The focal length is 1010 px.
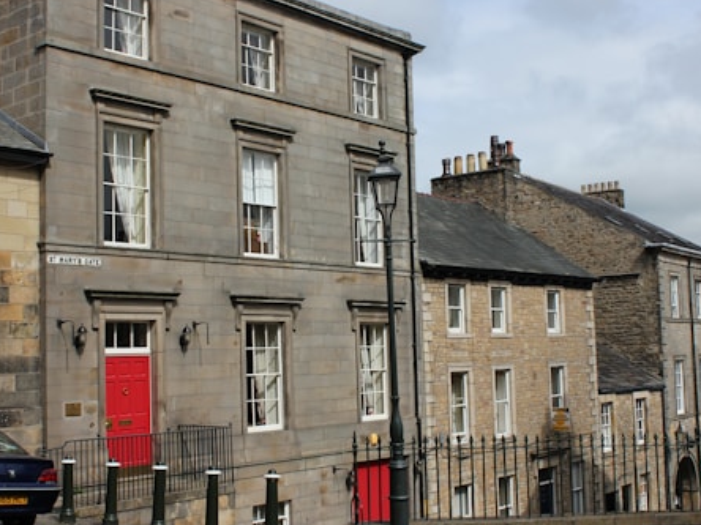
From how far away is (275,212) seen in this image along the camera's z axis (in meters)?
20.2

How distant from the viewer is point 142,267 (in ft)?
57.5

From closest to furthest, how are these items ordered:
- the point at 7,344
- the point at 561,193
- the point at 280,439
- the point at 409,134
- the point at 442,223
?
the point at 7,344 < the point at 280,439 < the point at 409,134 < the point at 442,223 < the point at 561,193

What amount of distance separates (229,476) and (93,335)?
3.68m

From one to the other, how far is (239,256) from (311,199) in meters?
2.40

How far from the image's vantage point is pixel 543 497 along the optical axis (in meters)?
28.1

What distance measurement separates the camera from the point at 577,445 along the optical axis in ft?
94.9

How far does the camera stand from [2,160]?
15.9m

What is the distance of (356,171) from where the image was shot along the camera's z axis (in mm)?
22452

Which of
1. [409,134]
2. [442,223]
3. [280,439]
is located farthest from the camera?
[442,223]

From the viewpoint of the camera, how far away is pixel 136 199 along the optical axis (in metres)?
17.9

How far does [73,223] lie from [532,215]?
21743mm

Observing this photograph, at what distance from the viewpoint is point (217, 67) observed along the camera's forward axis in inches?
760

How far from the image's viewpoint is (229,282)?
19130 millimetres

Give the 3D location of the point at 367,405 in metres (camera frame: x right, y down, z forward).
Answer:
(0.36, 3.16, 22.27)

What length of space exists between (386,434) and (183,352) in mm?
6091

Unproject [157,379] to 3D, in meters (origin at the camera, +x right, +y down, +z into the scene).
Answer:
(-3.37, 2.03, 17.63)

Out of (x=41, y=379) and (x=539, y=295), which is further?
(x=539, y=295)

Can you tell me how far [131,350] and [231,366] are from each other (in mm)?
2261

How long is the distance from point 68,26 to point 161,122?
231 cm

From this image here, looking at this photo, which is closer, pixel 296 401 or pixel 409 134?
pixel 296 401

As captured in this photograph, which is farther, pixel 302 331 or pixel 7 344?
pixel 302 331

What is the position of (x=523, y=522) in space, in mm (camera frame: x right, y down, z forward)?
(2513, 3786, 14741)
